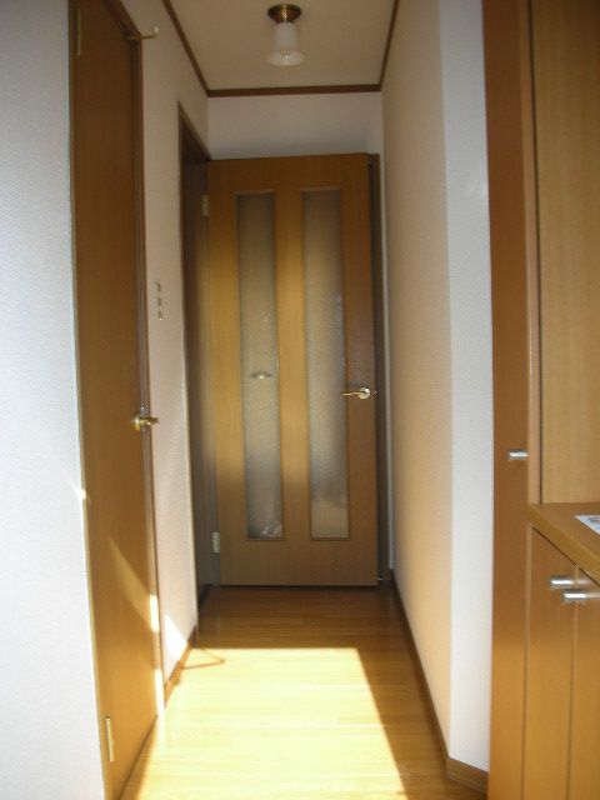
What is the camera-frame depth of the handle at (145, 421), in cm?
225.4
